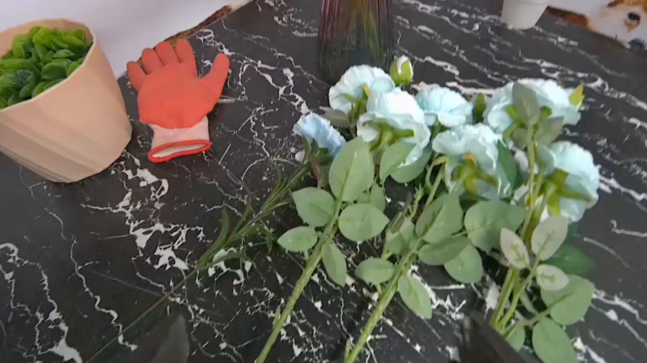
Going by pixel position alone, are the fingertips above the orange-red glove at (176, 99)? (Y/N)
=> N
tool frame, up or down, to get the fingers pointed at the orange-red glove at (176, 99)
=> down
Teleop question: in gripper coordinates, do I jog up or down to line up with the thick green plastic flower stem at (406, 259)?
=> down
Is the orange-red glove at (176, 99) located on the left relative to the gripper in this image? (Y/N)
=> Y
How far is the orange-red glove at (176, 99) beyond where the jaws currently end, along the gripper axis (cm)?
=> 33.7 cm
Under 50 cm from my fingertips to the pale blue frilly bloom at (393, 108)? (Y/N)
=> Y
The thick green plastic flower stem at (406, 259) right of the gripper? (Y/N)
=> Y
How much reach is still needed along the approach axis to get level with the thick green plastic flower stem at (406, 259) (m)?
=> 0.144 m
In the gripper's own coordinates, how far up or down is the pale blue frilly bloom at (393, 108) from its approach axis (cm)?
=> down: 4.3 cm
